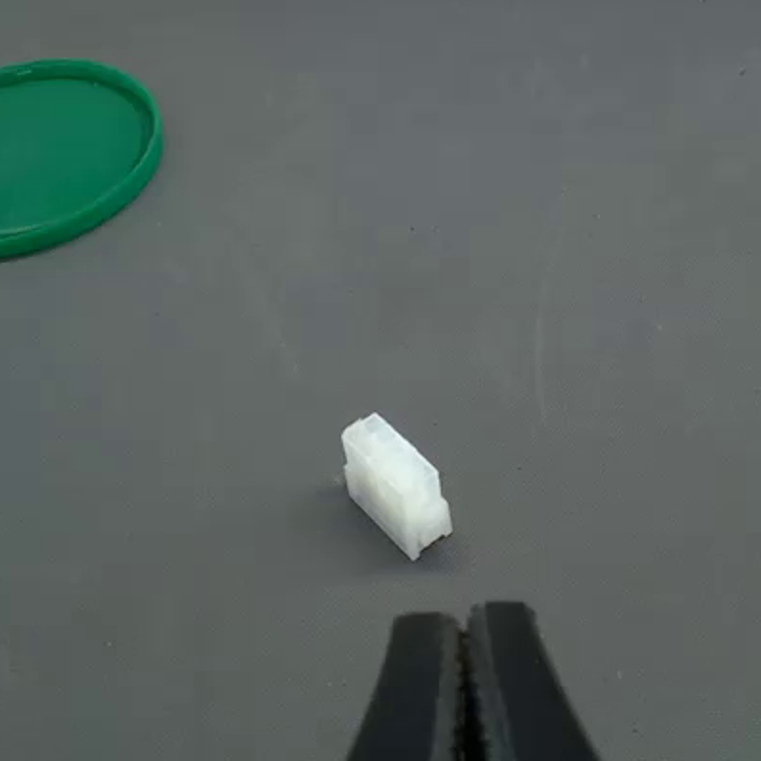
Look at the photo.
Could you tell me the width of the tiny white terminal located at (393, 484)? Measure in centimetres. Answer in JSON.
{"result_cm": 3.3}
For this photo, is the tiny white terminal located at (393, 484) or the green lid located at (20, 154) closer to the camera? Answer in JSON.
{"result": "tiny white terminal"}
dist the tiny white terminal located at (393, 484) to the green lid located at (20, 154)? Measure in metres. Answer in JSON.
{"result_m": 0.181}
